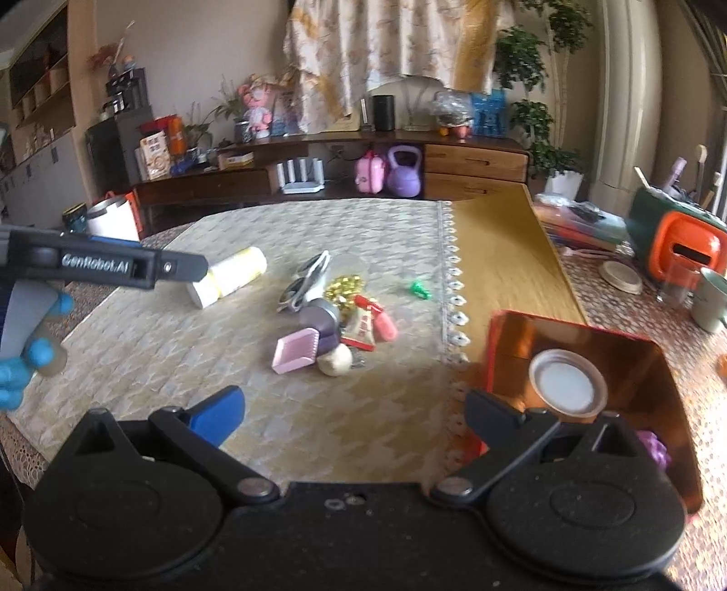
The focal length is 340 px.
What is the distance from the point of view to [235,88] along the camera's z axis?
5.692 ft

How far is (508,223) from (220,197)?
5.939 feet

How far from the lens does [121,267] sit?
14.0cm

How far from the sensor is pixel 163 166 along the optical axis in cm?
197.8

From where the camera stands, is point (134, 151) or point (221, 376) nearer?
point (221, 376)

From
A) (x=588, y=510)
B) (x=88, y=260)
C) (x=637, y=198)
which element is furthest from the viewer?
(x=637, y=198)

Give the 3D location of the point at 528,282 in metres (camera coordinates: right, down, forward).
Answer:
(0.239, -0.039, 0.427)

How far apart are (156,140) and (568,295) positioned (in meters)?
2.54

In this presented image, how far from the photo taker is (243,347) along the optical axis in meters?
0.35

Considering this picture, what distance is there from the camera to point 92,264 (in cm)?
12.6

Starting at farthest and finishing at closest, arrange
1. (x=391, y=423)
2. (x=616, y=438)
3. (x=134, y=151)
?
(x=134, y=151), (x=391, y=423), (x=616, y=438)

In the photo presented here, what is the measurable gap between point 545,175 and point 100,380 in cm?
175.7

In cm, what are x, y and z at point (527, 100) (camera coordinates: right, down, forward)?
(87.3, -106.9, 132.2)

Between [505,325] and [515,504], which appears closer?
[515,504]

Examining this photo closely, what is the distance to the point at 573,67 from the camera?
1104mm

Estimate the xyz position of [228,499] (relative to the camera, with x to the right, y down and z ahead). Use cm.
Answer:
(-2.4, 3.6, 5.4)

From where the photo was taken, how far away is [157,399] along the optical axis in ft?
0.95

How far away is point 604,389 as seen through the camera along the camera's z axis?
0.753 ft

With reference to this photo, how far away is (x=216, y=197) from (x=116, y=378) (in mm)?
1852

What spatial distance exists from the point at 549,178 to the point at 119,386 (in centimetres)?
173.7

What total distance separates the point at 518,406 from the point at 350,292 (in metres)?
0.22

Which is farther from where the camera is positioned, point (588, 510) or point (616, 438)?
point (616, 438)

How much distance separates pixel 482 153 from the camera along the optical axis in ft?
4.61
